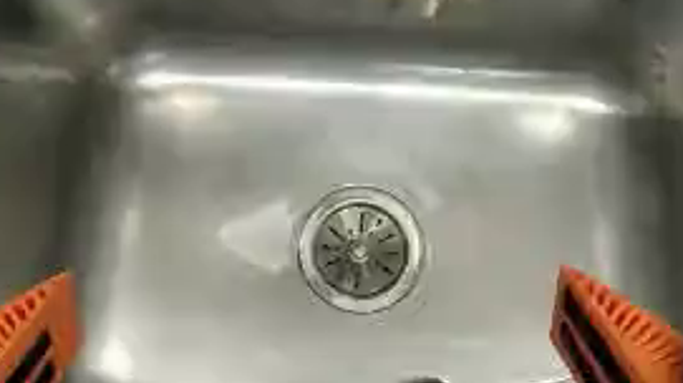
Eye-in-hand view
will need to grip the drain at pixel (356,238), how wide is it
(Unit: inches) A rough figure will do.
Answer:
about 4 inches
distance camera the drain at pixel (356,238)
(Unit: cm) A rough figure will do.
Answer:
about 55 centimeters
